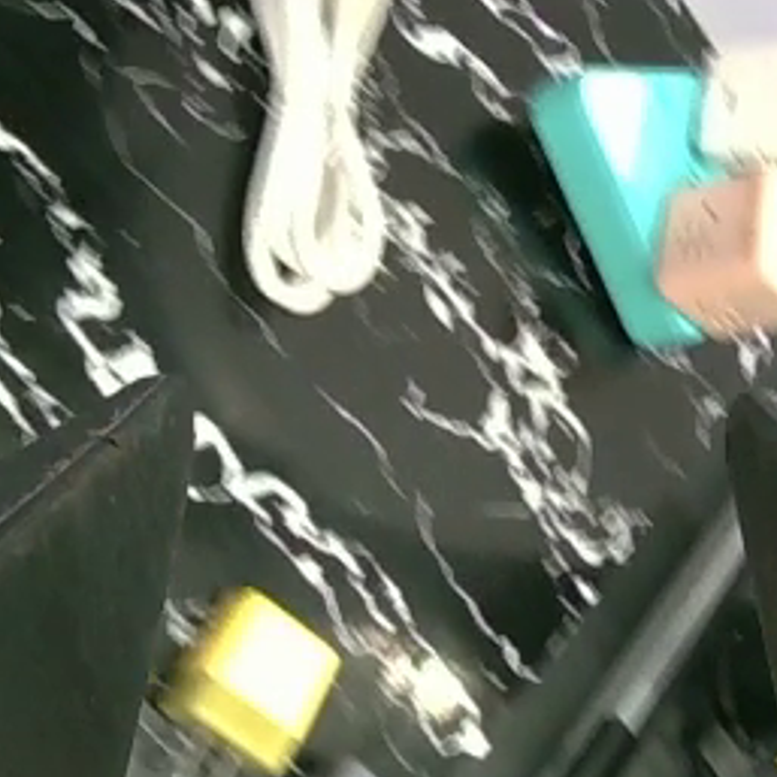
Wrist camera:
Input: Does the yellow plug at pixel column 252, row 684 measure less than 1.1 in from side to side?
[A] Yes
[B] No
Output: B
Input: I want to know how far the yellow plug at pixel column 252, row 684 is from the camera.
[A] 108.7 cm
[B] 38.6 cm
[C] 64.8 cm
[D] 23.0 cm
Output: B
